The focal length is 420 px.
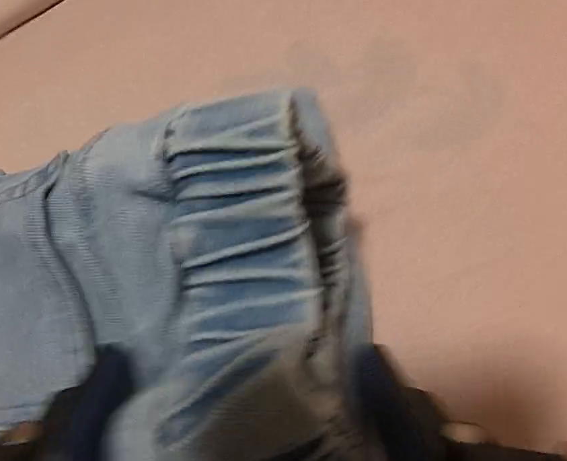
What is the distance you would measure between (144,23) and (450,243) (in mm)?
346

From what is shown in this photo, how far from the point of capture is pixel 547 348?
4.62 inches

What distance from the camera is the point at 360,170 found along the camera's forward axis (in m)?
0.178

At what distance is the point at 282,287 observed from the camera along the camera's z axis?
0.105 meters

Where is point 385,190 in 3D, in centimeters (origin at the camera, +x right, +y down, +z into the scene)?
(4.3, -1.7, 16.9)

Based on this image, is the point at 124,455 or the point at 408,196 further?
the point at 408,196

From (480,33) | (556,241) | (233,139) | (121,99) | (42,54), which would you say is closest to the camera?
(233,139)

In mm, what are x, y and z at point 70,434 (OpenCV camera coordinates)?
(-43, 42, 70)

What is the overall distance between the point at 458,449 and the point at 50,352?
125 mm

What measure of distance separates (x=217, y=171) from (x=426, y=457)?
90 mm

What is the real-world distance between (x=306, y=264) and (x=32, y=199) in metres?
0.104

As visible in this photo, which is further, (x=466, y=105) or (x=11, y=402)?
(x=466, y=105)

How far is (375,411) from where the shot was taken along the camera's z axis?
0.093m

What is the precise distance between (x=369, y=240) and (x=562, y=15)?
24.3 centimetres

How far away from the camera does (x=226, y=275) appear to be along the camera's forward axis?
0.107 metres

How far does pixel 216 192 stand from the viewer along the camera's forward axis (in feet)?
0.372

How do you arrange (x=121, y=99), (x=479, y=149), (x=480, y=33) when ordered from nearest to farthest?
1. (x=479, y=149)
2. (x=480, y=33)
3. (x=121, y=99)

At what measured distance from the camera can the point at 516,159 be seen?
163 mm

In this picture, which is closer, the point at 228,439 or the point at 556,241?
the point at 228,439

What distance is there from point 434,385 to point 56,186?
0.482 feet

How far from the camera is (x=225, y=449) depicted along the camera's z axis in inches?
3.13

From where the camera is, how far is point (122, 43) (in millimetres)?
332

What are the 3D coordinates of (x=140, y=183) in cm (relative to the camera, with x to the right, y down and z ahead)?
(-4.3, -1.5, 12.0)
